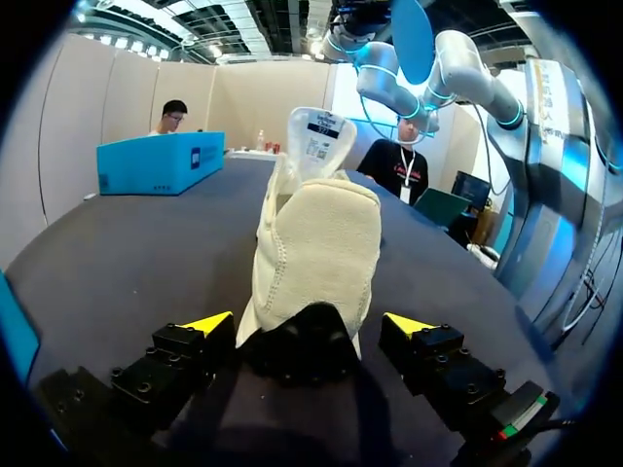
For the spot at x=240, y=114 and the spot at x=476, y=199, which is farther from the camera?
spot at x=240, y=114
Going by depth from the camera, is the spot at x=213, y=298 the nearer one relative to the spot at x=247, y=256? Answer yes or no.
Yes
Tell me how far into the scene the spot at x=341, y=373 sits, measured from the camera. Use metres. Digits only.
0.12
